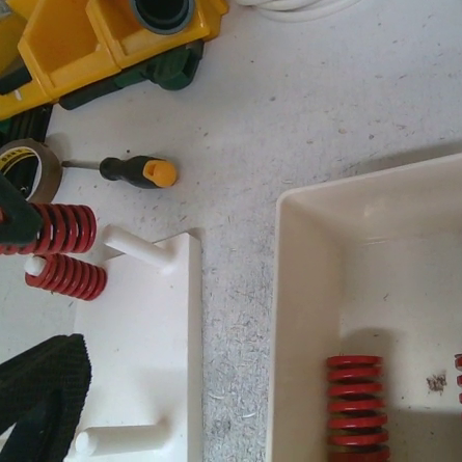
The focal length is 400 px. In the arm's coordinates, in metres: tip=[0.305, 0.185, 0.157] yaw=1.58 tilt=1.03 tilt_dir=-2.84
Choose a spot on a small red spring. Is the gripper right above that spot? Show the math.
Small red spring: at (355, 423)
Spot straight below the gripper: (403, 393)
Offset right in the image ≈ -0.018 m
Offset up in the image ≈ -0.014 m
Image right, in the arm's axes = (cos(yaw), sin(yaw)) = (cos(1.58), sin(1.58)) = (-0.009, 1.000)
Image up, in the arm's axes = (-sin(yaw), cos(yaw)) = (-1.000, -0.009)
Move = offset right × image right + offset up × image up = -0.018 × (-0.009, 1.000) + (-0.014) × (-1.000, -0.009) = (0.014, -0.018) m
Goal = tip + move = (0.305, 0.185) + (0.014, -0.018) = (0.319, 0.167) m
Distance to move = √(0.014² + (-0.018)²) = 0.023 m
Lined up (within 0.02 m)? 0.023 ≥ 0.02, so no
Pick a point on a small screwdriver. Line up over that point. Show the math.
Small screwdriver: at (145, 171)
Spot straight below the gripper: (403, 393)
Offset right in the image ≈ -0.181 m
Offset up in the image ≈ 0.177 m
Image right, in the arm's axes = (cos(yaw), sin(yaw)) = (cos(1.58), sin(1.58)) = (-0.009, 1.000)
Image up, in the arm's axes = (-sin(yaw), cos(yaw)) = (-1.000, -0.009)
Move = offset right × image right + offset up × image up = -0.181 × (-0.009, 1.000) + 0.177 × (-1.000, -0.009) = (-0.175, -0.183) m
Goal = tip + move = (0.305, 0.185) + (-0.175, -0.183) = (0.130, 0.002) m
Distance to move = √((-0.175)² + (-0.183)²) = 0.253 m
Lined up before moving (within 0.02 m)? 0.253 ≥ 0.02, so no
